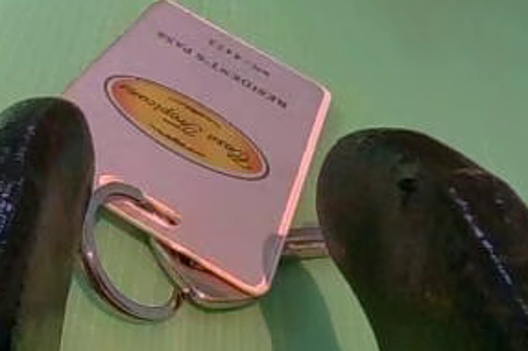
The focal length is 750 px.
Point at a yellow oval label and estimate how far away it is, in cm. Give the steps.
Position in the image: (172, 117)
Endpoints: (105, 83), (266, 170)
Size in pixels = sqrt((266 - 105)**2 + (170 - 83)**2) = 183 px
Real size ~ 4.0 cm
Depth = focal length * real size / size in pixels = 750 * 4.0 / 183 = 16.4 cm
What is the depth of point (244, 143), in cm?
16.7
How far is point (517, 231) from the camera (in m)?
0.069
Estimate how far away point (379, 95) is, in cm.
23.4
